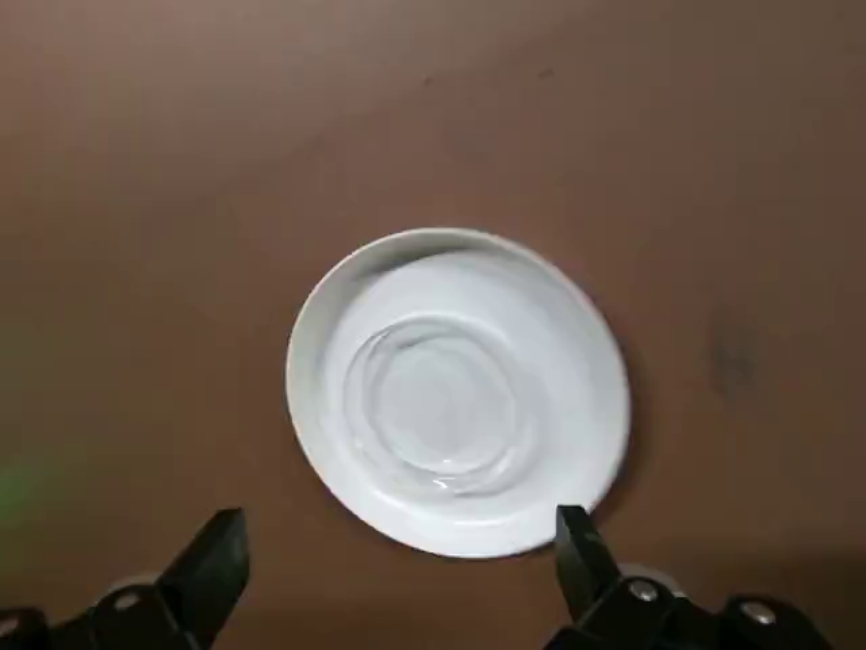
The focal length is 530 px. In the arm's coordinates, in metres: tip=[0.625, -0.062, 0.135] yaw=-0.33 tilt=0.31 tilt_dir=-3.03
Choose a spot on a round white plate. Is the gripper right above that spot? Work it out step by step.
Round white plate: pixel (458, 385)
Spot straight below the gripper: (488, 372)
Gap right in the image: about -0.017 m
Gap up in the image: about -0.009 m
Image right, in the arm's axes = (cos(yaw), sin(yaw)) = (cos(-0.33), sin(-0.33)) = (0.946, -0.324)
Image up, in the arm's axes = (-sin(yaw), cos(yaw)) = (0.324, 0.946)
Move = gap right * image right + gap up * image up = -0.017 * (0.946, -0.324) + (-0.009) * (0.324, 0.946) = (-0.019, -0.003) m
Goal = tip + move = (0.625, -0.062) + (-0.019, -0.003) = (0.606, -0.065) m
Distance to move = sqrt((-0.019)^2 + (-0.003)^2) = 0.019 m
Lined up (within 0.02 m)? 0.019 < 0.02, so yes
